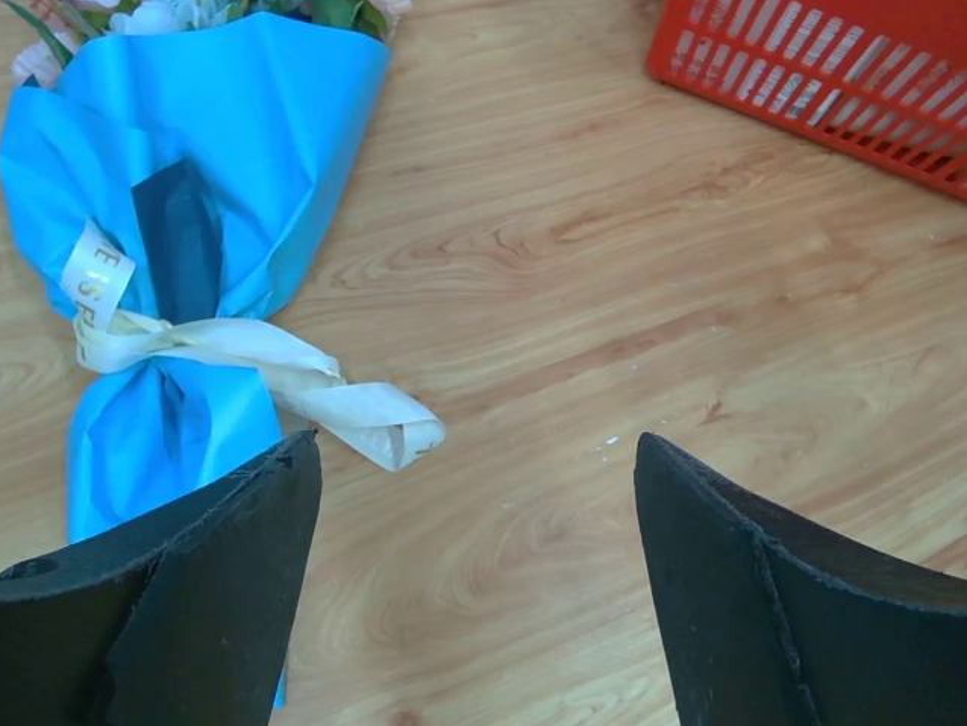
<question>If the gripper moves 7cm in the direction it points, is it still short of the cream woven ribbon, or not?</question>
<answer>yes</answer>
<question>How far forward until the jaws are level with the blue paper at (240,97)?</question>
<answer>27.1cm</answer>
<question>What lateral correction lines the TCP up with the blue paper at (240,97)?</question>
<answer>13.7cm to the left</answer>
<question>If you want to line up with the cream woven ribbon, is it a left or a right move?</question>
<answer>left</answer>
